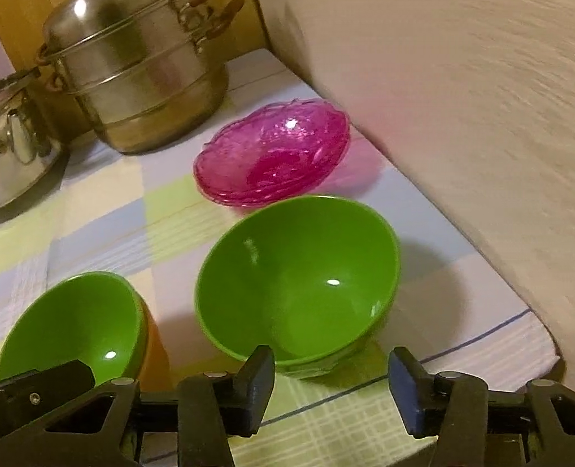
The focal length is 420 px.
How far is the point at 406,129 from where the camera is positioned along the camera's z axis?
1.309 feet

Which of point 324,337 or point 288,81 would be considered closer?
point 324,337

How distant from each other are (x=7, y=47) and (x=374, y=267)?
0.821m

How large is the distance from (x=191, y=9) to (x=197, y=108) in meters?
0.156

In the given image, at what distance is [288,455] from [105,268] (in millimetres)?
327

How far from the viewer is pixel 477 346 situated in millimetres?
286

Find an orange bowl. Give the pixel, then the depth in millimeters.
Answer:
[156,345], 291 millimeters

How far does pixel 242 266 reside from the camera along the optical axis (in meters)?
0.335

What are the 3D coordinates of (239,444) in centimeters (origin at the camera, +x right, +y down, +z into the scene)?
(-3.8, 15.5, 28.3)

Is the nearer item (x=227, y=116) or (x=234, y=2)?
(x=234, y=2)

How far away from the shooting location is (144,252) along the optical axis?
47.9 centimetres

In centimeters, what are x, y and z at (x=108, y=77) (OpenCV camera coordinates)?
(-26.3, -22.8, 54.4)

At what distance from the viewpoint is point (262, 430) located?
0.940ft

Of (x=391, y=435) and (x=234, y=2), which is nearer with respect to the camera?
(x=391, y=435)

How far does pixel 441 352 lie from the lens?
0.961 ft

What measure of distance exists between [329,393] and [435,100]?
0.808 ft

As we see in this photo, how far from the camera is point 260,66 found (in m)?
0.757

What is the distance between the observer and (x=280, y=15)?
2.178ft
